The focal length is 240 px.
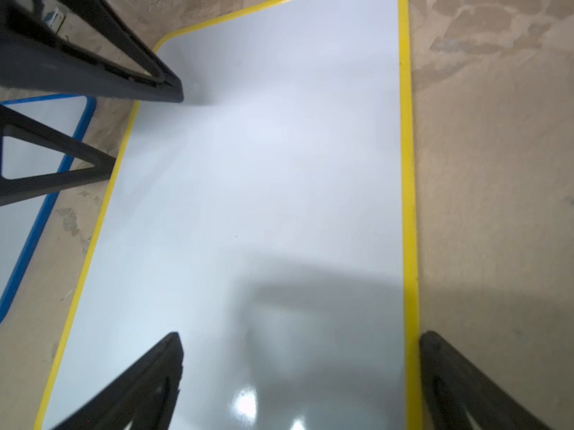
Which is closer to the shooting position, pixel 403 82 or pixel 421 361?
pixel 421 361

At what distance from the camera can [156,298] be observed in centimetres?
15.5

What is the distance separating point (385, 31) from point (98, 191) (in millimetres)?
242

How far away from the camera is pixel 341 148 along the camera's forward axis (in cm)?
13.5

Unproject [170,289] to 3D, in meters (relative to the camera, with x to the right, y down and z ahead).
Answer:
(-0.071, 0.043, 0.153)

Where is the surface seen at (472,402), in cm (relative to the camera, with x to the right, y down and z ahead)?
(5.2, 4.9, 6.5)

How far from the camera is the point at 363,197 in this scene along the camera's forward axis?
0.405 ft

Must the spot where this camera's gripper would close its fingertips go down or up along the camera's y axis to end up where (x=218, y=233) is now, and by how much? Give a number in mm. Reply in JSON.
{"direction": "up", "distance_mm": 39}

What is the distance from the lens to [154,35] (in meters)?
0.246

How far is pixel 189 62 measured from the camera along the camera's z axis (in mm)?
211

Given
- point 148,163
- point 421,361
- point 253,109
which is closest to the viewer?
point 421,361

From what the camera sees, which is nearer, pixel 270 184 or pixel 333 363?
pixel 333 363

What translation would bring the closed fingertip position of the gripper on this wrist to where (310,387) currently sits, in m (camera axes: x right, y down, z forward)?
(0.004, 0.024, 0.015)

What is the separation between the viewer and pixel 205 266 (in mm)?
148

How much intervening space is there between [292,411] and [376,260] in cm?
7.5

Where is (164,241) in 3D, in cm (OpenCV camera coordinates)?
(-8.0, 1.6, 16.5)

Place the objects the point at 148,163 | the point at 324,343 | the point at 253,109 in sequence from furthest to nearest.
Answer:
the point at 148,163
the point at 253,109
the point at 324,343

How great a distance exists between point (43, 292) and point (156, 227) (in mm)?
113

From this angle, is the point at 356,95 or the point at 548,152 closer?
the point at 548,152

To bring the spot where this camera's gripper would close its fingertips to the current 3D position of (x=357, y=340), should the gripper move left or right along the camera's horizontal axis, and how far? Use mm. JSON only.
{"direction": "right", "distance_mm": 25}

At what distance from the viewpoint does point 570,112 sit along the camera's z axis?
3.89 inches

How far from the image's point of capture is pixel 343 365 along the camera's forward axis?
10.7 centimetres

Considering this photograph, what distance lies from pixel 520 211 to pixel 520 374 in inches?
2.34

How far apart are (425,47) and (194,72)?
17.3 centimetres

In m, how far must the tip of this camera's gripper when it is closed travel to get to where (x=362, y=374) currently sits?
0.031

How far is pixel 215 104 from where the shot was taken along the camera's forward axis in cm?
18.3

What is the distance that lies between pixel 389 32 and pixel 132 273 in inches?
8.65
